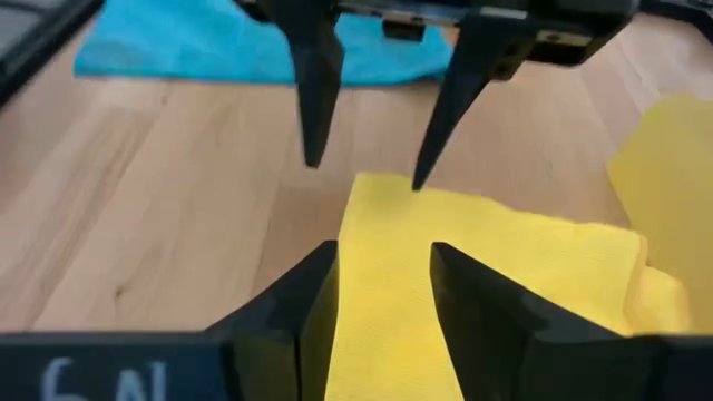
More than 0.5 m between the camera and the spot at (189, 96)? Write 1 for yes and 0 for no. 0
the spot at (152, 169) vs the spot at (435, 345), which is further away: Comparing how far the spot at (152, 169) and the spot at (435, 345) are from the camera, the farther is the spot at (152, 169).
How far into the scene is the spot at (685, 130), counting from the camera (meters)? The photo places the spot at (685, 130) at a depth of 0.234 m.
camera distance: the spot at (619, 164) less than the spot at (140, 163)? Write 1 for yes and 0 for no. 0
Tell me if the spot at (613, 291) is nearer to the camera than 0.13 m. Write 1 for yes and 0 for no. 0
